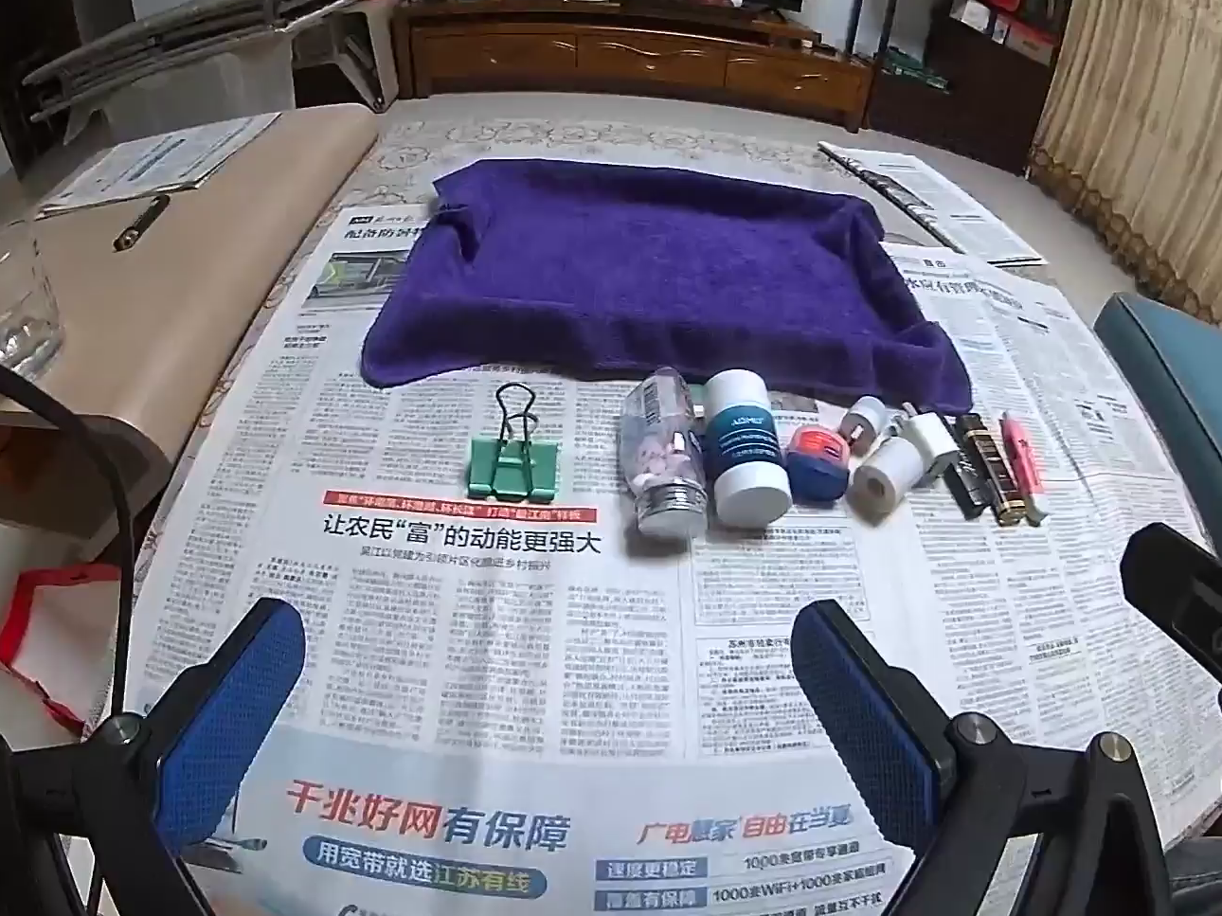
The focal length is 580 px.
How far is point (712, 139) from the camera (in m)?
0.590
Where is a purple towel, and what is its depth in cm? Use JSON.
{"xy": [550, 264], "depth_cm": 39.5}
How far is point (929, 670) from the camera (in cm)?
21.2
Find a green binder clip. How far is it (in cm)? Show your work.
Location: (513, 469)
Edge pixels: (472, 440), (552, 443)
Size in pixels = √((552 - 472)² + (443 - 440)²) = 80 px
Real size ≈ 3.9 cm
Distance = focal length · real size / size in pixels = 580 · 3.9 / 80 = 28.3 cm
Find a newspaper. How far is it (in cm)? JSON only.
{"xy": [546, 764], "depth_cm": 19.6}
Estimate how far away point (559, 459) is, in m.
0.290
